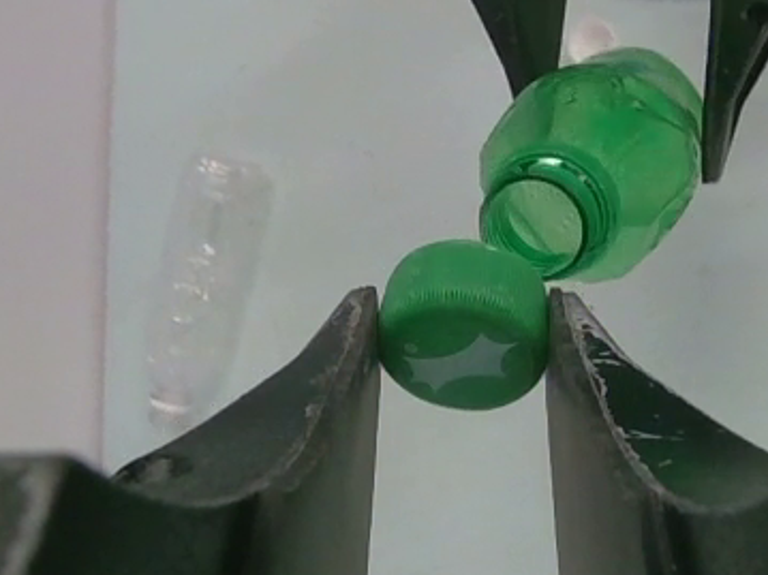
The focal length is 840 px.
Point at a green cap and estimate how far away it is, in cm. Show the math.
Pixel: (463, 308)
Edge pixels: (379, 324), (546, 324)
Size in pixels = 546 - 379 = 167 px
Physical size ≈ 2.8 cm
Depth = focal length · physical size / size in pixels = 840 · 2.8 / 167 = 14.1 cm
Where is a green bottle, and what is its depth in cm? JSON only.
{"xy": [591, 157], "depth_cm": 20.6}
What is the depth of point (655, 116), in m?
0.233
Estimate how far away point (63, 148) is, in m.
0.760
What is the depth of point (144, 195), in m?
0.753
